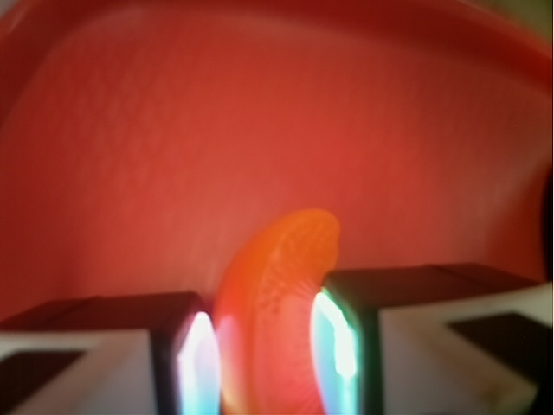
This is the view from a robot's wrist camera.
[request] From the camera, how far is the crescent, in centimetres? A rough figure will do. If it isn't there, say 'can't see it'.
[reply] 7 cm
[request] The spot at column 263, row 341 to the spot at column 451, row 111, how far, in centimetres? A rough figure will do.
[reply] 10 cm
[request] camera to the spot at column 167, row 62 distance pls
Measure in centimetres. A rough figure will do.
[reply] 10 cm
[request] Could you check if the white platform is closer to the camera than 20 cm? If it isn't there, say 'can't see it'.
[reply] can't see it
